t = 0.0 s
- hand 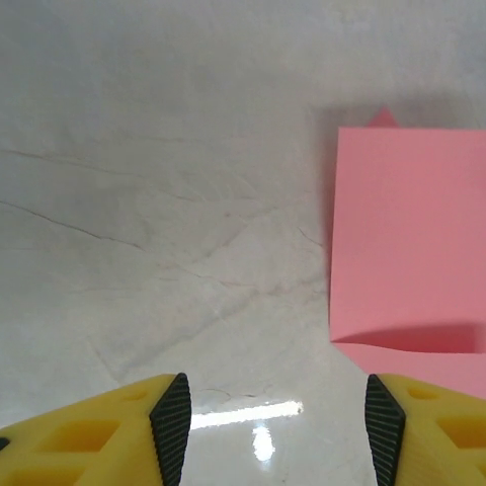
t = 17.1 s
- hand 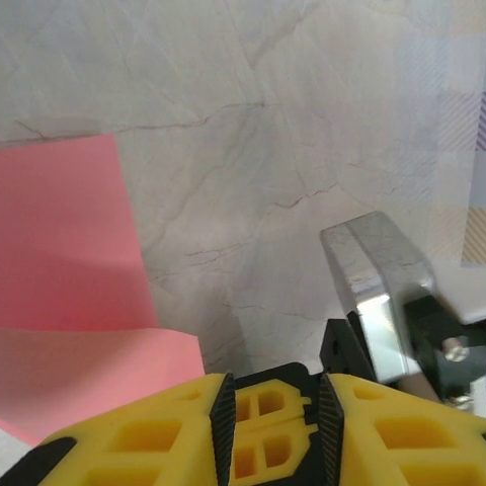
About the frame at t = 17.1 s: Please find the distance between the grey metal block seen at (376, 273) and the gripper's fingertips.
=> 0.042 metres.
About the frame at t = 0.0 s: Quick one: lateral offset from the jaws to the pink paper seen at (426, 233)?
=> Right: 0.079 metres.
